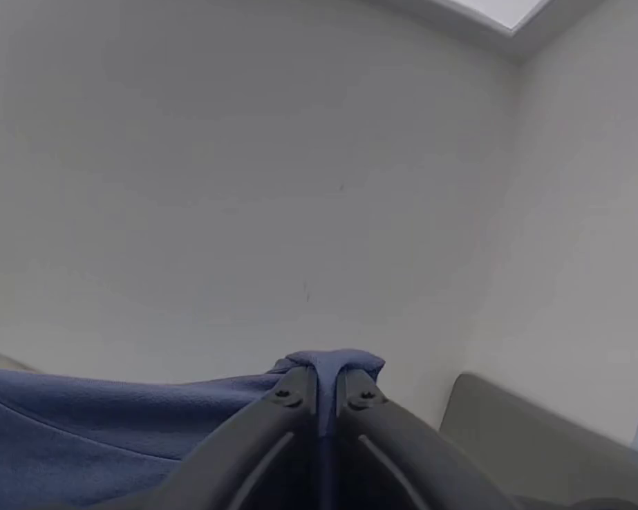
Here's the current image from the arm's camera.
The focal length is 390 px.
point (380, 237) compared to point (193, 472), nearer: point (193, 472)
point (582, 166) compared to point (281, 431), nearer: point (281, 431)
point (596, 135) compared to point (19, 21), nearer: point (596, 135)
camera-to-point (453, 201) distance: 58.5 in
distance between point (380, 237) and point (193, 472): 55.2 in
